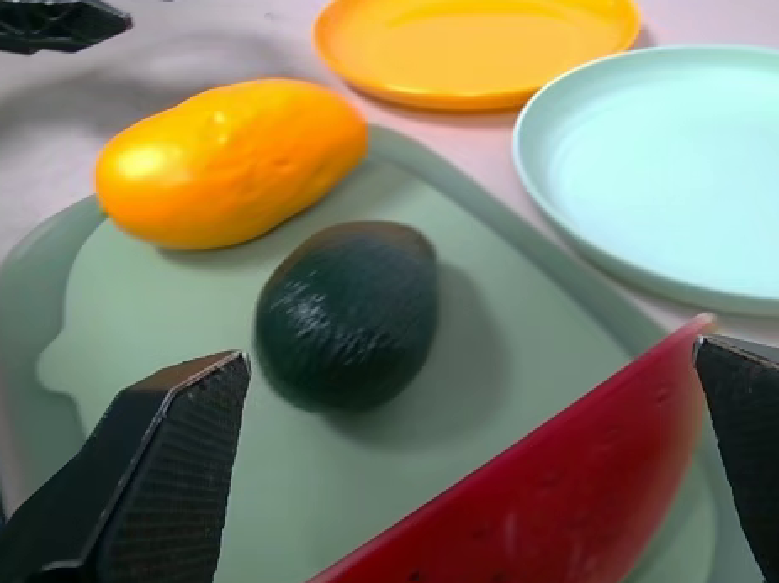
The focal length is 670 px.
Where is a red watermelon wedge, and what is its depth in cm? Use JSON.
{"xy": [480, 582], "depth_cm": 11.9}
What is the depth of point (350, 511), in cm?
19.1
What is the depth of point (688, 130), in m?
0.309
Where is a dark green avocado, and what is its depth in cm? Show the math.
Pixel: (345, 321)
Endpoints: (256, 316), (436, 316)
Apparent size = 436 - 256 = 180 px
True size ~ 5.5 cm
Distance = focal length * true size / apparent size = 670 * 5.5 / 180 = 20.5 cm
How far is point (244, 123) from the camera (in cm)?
25.6
